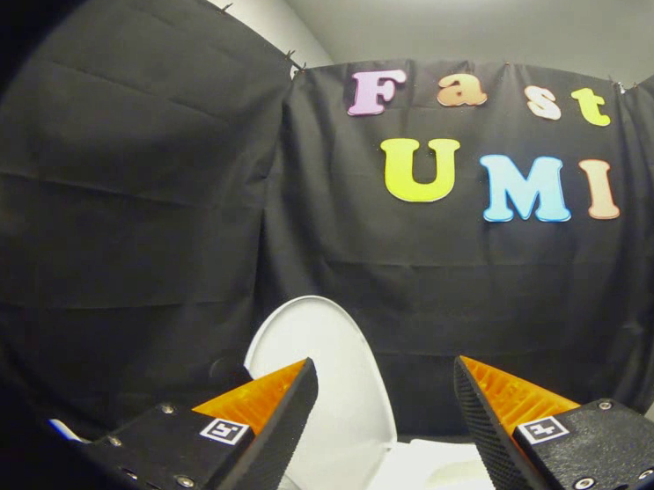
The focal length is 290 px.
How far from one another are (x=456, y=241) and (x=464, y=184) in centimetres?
26.5

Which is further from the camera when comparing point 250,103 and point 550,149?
point 250,103

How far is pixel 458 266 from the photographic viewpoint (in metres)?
0.972

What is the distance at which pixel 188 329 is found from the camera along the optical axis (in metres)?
0.906

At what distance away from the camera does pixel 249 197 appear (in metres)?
1.174

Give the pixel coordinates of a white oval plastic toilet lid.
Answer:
[333, 378]

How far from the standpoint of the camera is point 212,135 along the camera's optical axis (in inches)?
39.13

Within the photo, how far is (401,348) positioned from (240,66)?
5.062 feet

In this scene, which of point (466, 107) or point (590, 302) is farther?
point (466, 107)

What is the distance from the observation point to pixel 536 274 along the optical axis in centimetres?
86.7

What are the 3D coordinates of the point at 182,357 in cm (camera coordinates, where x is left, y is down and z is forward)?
(53.3, 44.4, 86.1)

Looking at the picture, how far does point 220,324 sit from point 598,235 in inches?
61.54

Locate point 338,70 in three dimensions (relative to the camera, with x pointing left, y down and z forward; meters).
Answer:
(-0.007, -1.046, 1.265)

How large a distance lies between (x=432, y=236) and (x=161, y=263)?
38.11 inches

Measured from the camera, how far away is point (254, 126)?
117.7 cm

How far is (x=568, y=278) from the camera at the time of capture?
81.9 centimetres

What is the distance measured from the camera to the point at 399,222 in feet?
3.487
